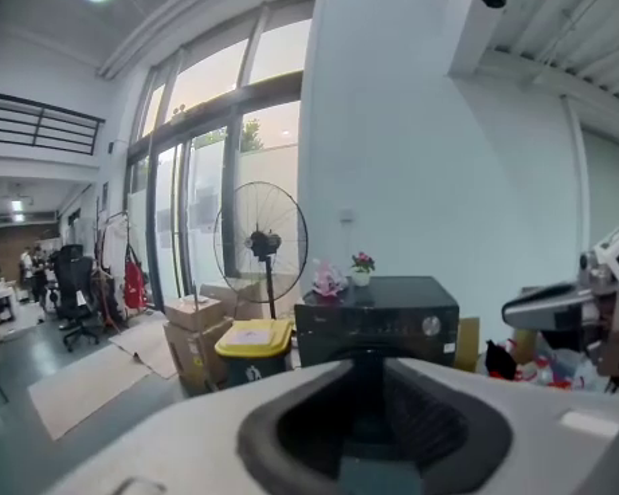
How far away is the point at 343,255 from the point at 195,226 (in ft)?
6.143

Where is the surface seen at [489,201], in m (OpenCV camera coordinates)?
(1.193, -0.341, 1.016)

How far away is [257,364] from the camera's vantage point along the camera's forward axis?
3.231 feet

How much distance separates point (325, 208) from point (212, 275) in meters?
1.612

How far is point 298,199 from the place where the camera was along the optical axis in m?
1.499

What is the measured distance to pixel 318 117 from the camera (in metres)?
1.439

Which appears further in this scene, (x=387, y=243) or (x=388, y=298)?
(x=387, y=243)

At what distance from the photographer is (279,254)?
159.4 cm

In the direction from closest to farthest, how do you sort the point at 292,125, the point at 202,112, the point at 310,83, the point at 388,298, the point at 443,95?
1. the point at 388,298
2. the point at 443,95
3. the point at 310,83
4. the point at 292,125
5. the point at 202,112

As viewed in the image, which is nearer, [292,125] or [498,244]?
[498,244]

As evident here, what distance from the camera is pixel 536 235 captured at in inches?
34.46

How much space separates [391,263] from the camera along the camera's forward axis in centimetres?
129.9

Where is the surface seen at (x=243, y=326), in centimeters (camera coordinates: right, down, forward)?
(-41.8, 47.7, 121.3)

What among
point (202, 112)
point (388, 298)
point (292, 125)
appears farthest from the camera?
point (202, 112)

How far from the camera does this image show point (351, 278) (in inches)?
40.98

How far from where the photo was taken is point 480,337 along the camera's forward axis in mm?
1069

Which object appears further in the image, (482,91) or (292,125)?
(292,125)

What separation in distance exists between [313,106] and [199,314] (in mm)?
1735

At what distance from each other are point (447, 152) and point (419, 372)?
1.538 meters

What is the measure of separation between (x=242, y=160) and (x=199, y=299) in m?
1.432

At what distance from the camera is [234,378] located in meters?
1.017

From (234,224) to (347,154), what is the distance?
1.327m

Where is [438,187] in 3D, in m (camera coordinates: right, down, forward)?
(0.840, -0.426, 1.149)
